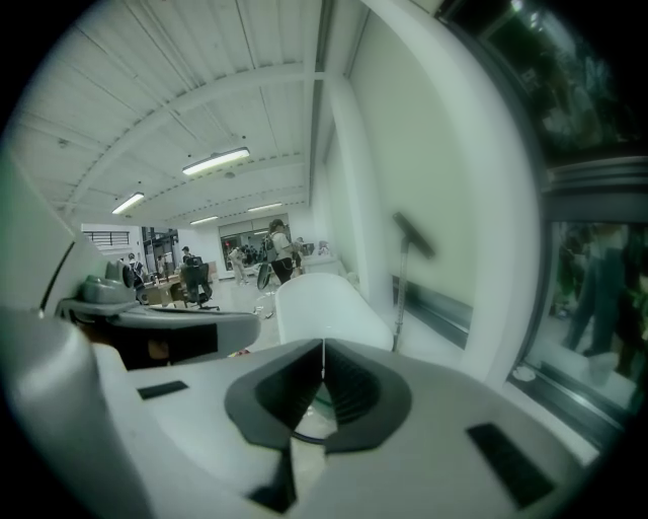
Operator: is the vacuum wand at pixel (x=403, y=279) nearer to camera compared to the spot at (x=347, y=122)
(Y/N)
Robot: Y
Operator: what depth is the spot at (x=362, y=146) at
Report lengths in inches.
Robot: approximately 39.1in
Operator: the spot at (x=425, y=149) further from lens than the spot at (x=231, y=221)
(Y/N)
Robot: N
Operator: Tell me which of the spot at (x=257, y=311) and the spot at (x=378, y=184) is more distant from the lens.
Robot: the spot at (x=257, y=311)
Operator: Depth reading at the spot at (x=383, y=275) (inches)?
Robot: approximately 42.8in
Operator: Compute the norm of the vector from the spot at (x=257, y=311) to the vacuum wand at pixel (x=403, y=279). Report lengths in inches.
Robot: approximately 104.1in
